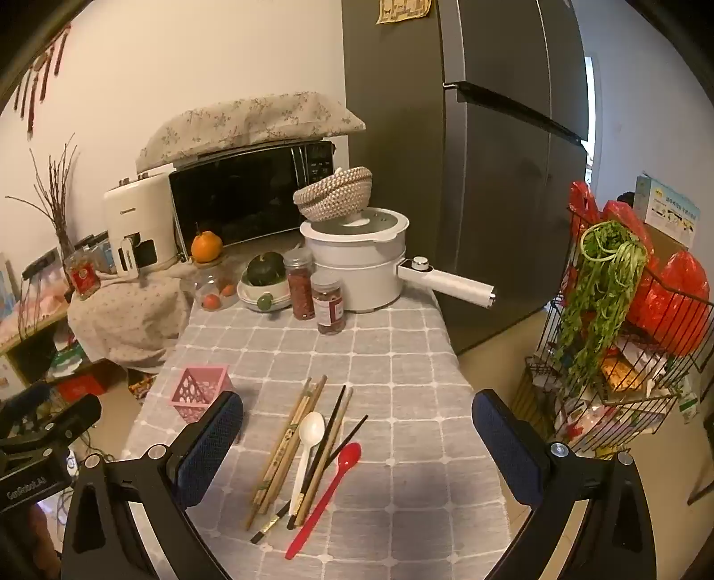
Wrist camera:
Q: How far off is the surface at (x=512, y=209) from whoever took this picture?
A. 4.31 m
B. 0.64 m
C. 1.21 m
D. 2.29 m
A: B
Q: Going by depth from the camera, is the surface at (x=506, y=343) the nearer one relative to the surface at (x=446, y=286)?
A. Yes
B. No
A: B
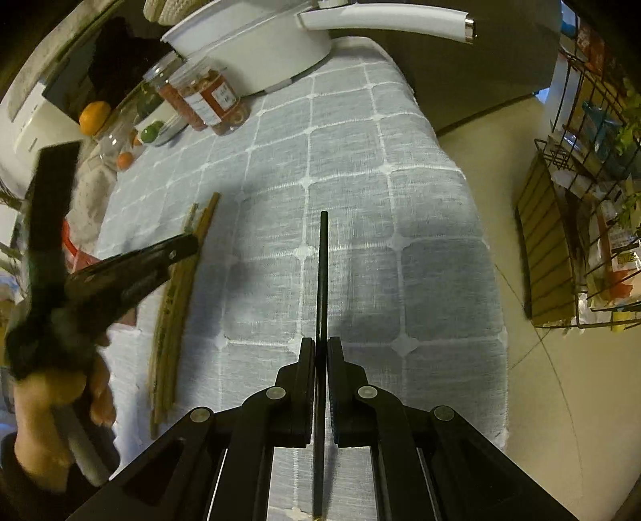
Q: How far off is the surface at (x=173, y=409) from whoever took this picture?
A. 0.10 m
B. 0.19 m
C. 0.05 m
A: B
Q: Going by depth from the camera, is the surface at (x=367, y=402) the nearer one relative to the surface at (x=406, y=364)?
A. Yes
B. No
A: A
